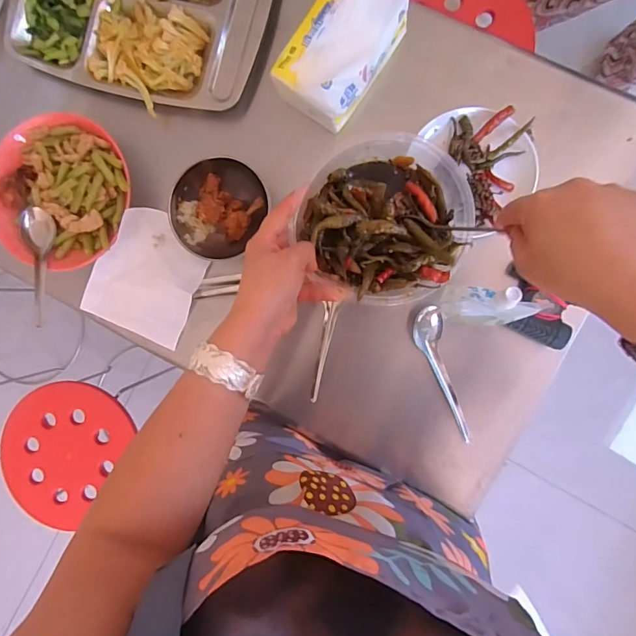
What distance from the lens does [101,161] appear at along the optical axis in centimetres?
53.4

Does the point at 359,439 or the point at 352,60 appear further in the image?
the point at 359,439

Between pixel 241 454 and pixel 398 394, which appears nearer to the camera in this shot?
pixel 241 454

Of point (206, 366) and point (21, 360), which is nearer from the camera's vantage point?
point (206, 366)

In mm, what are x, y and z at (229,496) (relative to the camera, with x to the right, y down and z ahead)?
(-87, 171, 440)

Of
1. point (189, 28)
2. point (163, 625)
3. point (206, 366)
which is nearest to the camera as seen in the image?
point (163, 625)

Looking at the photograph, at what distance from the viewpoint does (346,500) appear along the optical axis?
425mm

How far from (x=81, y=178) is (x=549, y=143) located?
0.57 metres

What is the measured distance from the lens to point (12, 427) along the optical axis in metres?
0.90

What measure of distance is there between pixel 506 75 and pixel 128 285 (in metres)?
0.55

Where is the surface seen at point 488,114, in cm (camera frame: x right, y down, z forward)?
(19.5, -23.7, 52.7)

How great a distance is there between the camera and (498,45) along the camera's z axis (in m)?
0.55

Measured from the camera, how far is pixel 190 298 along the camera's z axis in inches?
22.69

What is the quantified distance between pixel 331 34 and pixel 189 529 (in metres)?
0.50

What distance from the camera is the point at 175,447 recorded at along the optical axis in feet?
1.09

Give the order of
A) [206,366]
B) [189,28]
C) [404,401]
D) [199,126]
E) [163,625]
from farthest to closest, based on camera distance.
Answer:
1. [404,401]
2. [199,126]
3. [189,28]
4. [206,366]
5. [163,625]

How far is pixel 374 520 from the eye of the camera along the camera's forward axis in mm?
404

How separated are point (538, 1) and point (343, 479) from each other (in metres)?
1.13

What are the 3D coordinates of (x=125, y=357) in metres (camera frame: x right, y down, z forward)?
(-0.590, 0.116, 1.343)

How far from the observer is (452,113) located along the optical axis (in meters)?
0.54

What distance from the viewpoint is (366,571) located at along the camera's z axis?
22.8 cm

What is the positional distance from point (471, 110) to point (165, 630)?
55.9 cm

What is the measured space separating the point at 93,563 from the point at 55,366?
1.23 m
